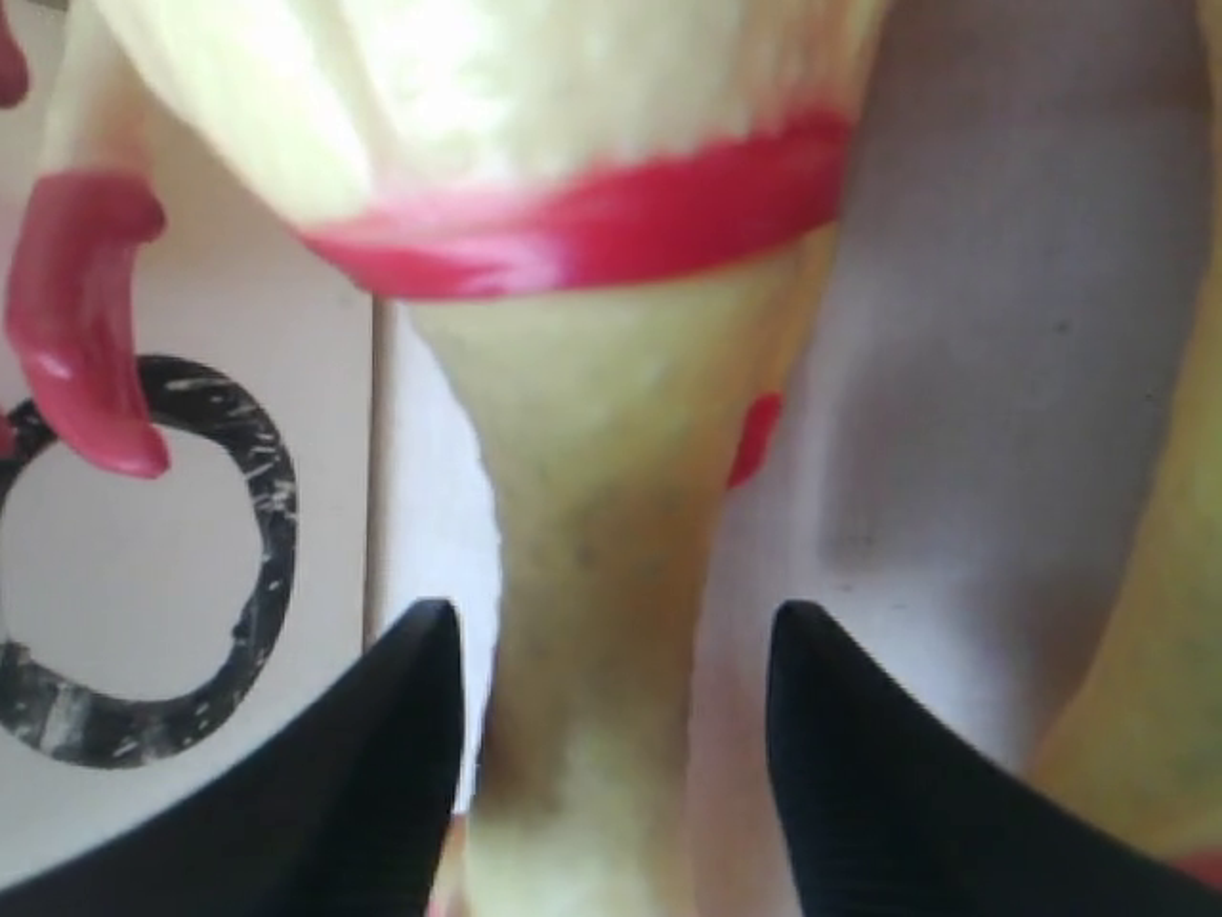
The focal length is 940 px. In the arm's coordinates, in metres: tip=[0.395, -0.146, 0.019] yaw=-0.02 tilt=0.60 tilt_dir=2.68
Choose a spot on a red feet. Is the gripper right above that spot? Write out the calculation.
Red feet: at (86, 220)
Going straight down, the gripper lands at: (622, 665)
Gap right in the image: about -0.060 m
Gap up in the image: about 0.056 m
Image right, in the arm's axes = (cos(yaw), sin(yaw)) = (cos(-0.02), sin(-0.02)) = (1.000, -0.020)
Image up, in the arm's axes = (-sin(yaw), cos(yaw)) = (0.020, 1.000)
Move = gap right * image right + gap up * image up = -0.060 * (1.000, -0.020) + 0.056 * (0.020, 1.000) = (-0.059, 0.057) m
Goal = tip + move = (0.395, -0.146) + (-0.059, 0.057) = (0.336, -0.089) m
Length of the move = sqrt((-0.059)^2 + 0.057^2) = 0.082 m
Lined up (within 0.02 m)? 0.082 >= 0.02, so no
